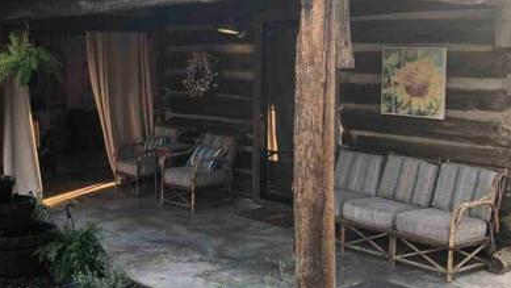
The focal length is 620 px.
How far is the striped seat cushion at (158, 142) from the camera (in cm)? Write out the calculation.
Edge pixels: (144, 147), (171, 139)
Real size ≈ 39.3 cm
Size in pixels = √((171 - 144)² + (147 - 139)²) = 28 px
Depth = focal length × real size / size in pixels = 620 × 39.3 / 28 = 870.2 cm
